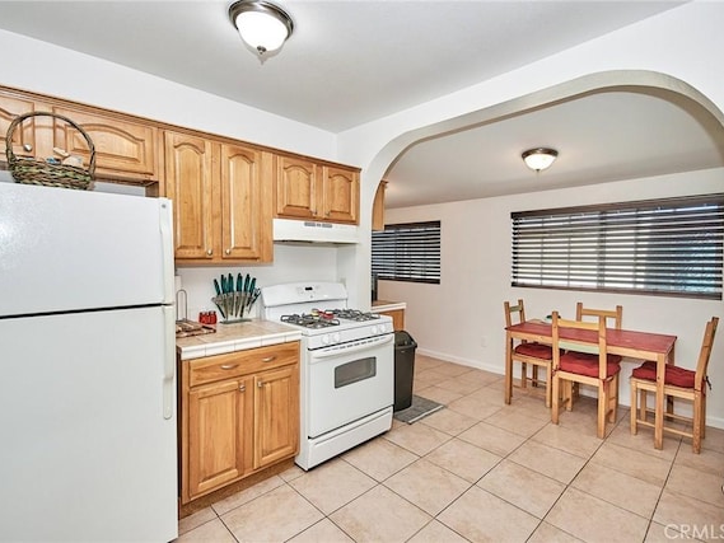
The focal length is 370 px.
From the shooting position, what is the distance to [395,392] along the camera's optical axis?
3.40 metres

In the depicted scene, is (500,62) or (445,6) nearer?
(445,6)

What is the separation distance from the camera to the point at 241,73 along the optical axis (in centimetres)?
231

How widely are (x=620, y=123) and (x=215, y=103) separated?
2.82 m

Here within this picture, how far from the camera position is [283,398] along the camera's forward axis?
2.39 m

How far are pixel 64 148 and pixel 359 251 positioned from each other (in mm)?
1991

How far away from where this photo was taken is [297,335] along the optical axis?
2.44m

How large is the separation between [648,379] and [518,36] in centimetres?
286

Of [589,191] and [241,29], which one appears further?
[589,191]

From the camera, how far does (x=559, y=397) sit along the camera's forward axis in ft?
11.5

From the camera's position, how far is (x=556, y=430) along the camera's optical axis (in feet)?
10.2

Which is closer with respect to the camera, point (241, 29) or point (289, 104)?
point (241, 29)

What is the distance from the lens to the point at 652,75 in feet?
5.41

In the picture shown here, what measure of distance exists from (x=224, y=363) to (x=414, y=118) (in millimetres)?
2068

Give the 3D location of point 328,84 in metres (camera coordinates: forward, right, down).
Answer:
(2.40, -0.21, -1.21)

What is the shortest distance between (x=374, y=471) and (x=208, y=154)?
2.31 m

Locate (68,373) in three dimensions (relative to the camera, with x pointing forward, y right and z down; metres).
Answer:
(1.56, -1.19, 0.41)

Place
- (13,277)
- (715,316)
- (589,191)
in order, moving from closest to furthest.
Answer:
1. (13,277)
2. (715,316)
3. (589,191)

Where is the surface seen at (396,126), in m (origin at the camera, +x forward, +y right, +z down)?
(2.81, 0.27, -1.11)

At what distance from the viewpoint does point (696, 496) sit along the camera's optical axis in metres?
2.18

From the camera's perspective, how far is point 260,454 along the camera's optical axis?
7.53 ft

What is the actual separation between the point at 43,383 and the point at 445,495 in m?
2.10

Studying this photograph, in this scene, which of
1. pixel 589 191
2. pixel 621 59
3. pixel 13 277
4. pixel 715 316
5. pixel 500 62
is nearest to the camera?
pixel 13 277
